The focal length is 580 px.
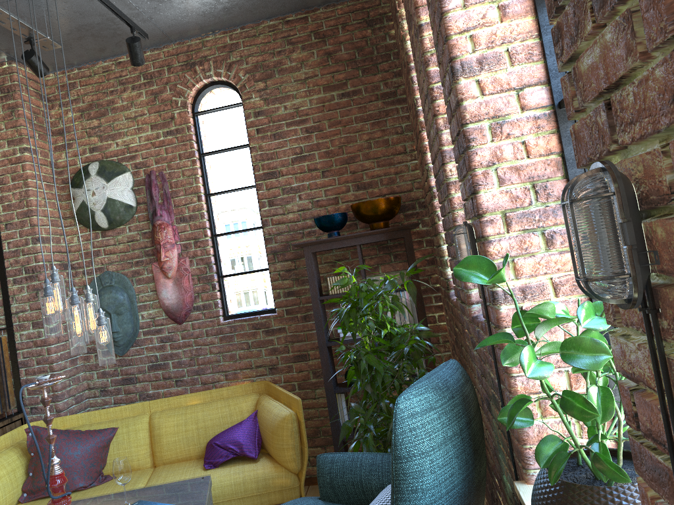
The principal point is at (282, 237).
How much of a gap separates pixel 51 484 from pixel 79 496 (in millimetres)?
943

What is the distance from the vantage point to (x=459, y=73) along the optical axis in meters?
1.66

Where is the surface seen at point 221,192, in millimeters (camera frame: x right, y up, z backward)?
(-450, 332, -4312)

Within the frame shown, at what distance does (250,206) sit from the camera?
4308 millimetres

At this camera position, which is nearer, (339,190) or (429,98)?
(429,98)

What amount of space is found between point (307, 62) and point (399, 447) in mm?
3062

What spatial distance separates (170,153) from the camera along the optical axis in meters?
4.31

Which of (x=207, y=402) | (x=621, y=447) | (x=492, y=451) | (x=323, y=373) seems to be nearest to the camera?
(x=621, y=447)

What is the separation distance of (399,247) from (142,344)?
200 centimetres

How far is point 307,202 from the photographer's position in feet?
13.4

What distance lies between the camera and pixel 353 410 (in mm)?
2913

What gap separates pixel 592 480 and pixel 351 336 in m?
2.64

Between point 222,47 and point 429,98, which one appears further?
point 222,47

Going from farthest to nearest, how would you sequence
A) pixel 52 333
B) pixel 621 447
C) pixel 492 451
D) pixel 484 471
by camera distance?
pixel 52 333 > pixel 492 451 > pixel 484 471 > pixel 621 447

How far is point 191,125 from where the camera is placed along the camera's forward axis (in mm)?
4304

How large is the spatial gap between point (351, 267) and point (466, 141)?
7.93 feet

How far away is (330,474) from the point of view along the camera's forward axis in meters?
2.51

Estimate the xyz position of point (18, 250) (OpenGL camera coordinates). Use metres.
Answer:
(-1.87, -0.09, -4.12)

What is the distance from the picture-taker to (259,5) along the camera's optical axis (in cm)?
396

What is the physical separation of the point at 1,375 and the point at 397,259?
9.18 ft

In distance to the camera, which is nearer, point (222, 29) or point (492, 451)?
point (492, 451)

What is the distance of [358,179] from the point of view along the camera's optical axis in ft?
13.2

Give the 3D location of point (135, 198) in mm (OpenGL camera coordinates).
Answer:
(-1083, 286, -4282)
